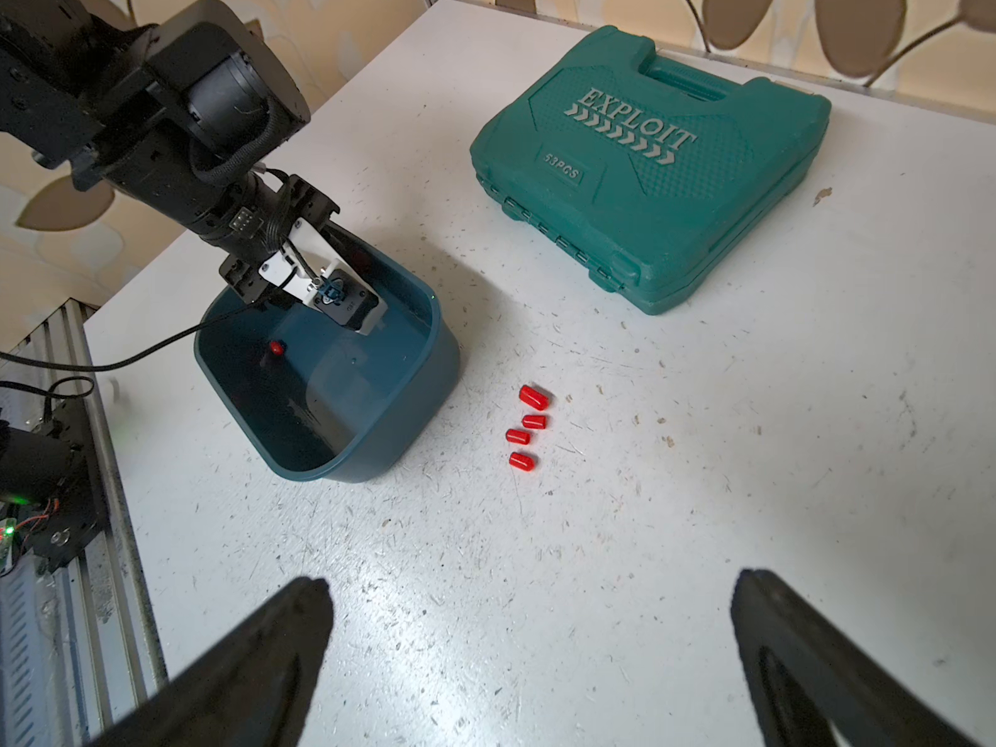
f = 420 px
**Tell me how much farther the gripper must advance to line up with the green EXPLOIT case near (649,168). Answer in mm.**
Approx. 287mm.

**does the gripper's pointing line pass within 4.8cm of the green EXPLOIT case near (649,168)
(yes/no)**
no

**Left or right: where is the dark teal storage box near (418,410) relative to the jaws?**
Going by the photo, left.

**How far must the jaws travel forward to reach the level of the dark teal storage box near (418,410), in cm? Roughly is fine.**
21cm or so.

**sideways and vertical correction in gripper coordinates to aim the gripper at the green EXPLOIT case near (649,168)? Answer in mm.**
Shift 94mm to the right and 67mm up.

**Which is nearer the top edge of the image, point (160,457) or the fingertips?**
Point (160,457) is closer to the top edge than the fingertips.

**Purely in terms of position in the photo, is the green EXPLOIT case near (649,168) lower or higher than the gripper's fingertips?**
In the photo, the green EXPLOIT case near (649,168) appears higher than the gripper's fingertips.

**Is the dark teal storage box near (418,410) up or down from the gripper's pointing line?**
Move the gripper down.

